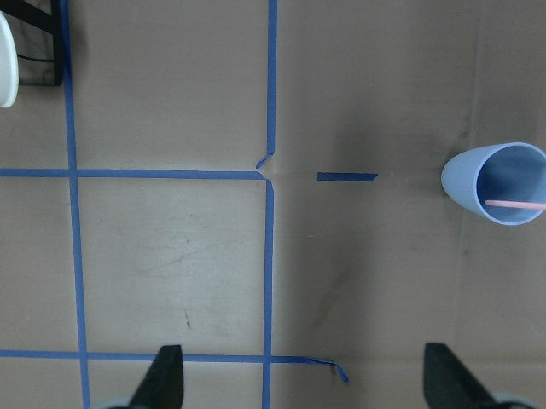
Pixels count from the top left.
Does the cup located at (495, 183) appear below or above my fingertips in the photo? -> Above
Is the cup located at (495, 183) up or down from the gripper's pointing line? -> Up
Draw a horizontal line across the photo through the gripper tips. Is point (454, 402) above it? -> No
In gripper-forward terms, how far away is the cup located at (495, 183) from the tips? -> 30.7 centimeters
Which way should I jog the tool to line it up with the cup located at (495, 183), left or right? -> Right
